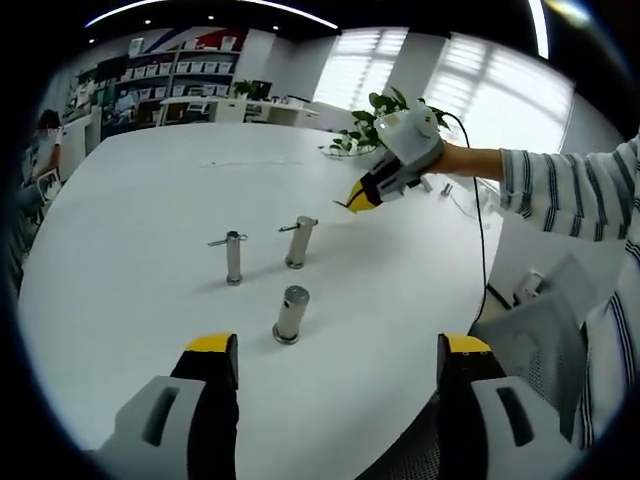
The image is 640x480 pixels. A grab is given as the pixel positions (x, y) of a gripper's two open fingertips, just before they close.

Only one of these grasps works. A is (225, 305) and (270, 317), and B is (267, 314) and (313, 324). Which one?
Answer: B

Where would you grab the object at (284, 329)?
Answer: [[267, 307], [314, 323]]

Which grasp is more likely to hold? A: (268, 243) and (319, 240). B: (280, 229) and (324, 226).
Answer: A

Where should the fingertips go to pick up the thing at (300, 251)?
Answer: [[288, 235], [310, 248]]

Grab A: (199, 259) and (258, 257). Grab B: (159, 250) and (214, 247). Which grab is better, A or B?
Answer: A

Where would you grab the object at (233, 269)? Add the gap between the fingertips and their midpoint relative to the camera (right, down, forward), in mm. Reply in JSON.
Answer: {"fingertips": [[192, 267], [263, 251]], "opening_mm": 80, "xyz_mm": [-105, 15, 195]}

